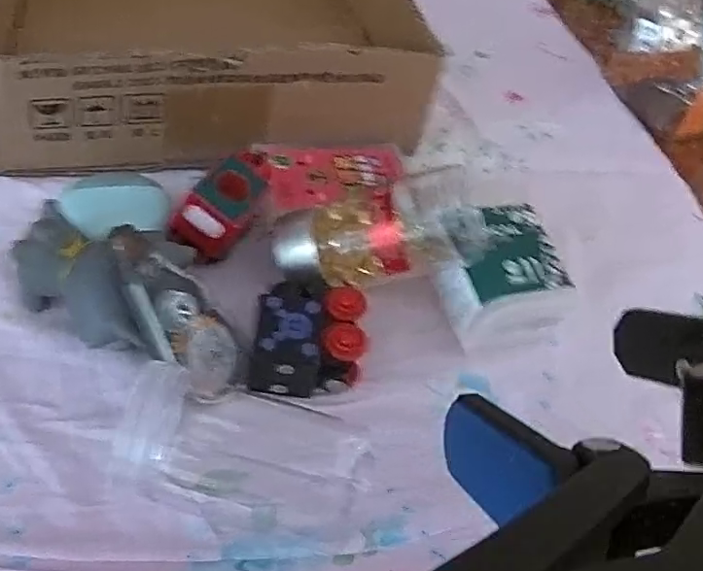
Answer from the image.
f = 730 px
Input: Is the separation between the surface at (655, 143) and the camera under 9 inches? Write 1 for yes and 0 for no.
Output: 0
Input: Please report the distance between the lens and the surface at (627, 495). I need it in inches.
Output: ~3.4 inches.
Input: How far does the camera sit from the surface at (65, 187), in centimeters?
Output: ~36.1 centimeters.
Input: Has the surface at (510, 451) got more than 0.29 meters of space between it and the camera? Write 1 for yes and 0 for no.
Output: 0
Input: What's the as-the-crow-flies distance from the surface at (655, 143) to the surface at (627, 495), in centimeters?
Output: ~51.0 centimeters.
